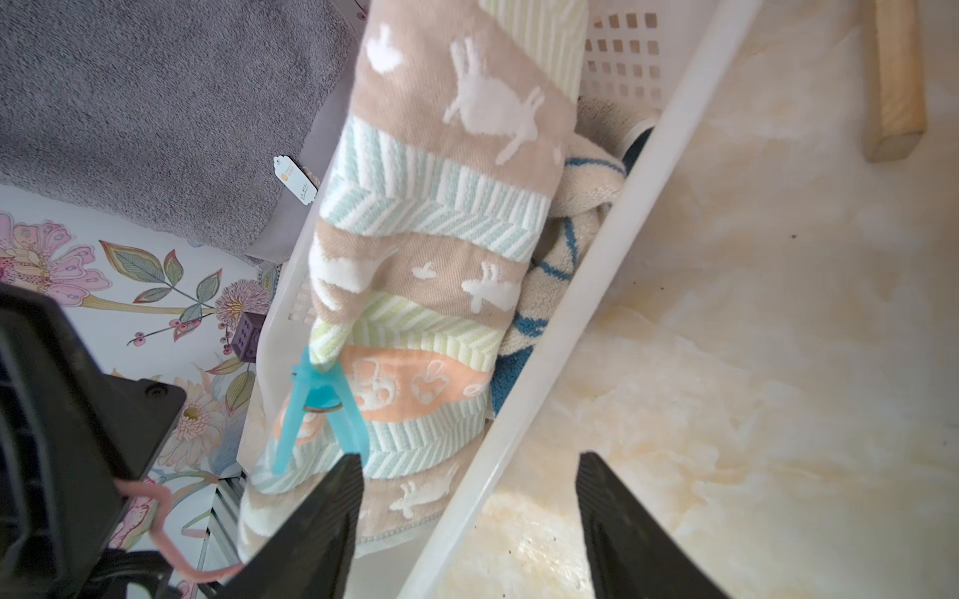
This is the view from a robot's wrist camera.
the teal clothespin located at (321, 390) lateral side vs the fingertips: Left
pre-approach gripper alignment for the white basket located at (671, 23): 9.6cm right, 12.2cm up
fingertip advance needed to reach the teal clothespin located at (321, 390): 3.6cm
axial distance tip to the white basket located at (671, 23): 13.5cm
